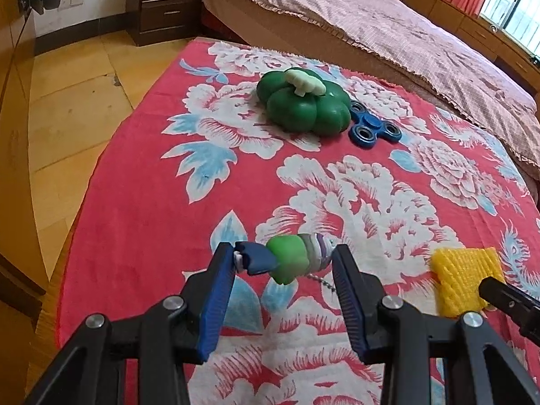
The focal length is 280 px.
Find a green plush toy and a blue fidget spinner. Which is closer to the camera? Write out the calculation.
Green plush toy: at (301, 102), depth ≈ 23.3 cm
Blue fidget spinner: at (369, 126), depth ≈ 27.6 cm
Depths: 23.3 < 27.6
Answer: green plush toy
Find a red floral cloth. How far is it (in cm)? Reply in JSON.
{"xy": [196, 171], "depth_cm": 19.0}
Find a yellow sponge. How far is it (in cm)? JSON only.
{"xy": [461, 270], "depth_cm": 17.6}
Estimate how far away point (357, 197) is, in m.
0.216
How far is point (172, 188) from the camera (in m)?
0.175
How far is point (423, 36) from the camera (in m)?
1.217
